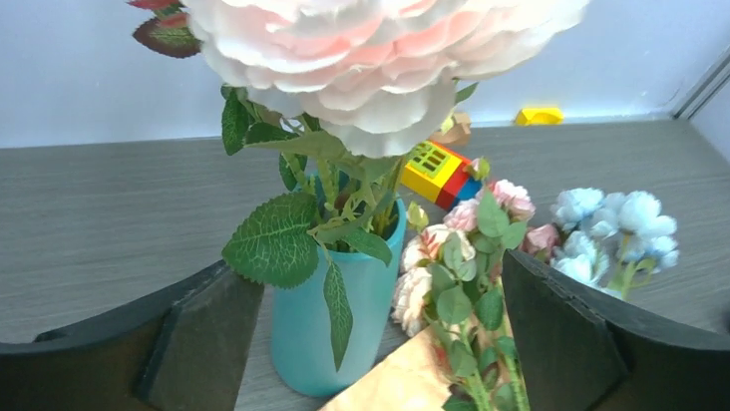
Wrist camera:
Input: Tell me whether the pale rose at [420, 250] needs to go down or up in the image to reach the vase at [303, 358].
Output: down
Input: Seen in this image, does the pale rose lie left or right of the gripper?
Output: right
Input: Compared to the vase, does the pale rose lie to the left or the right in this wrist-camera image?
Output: right
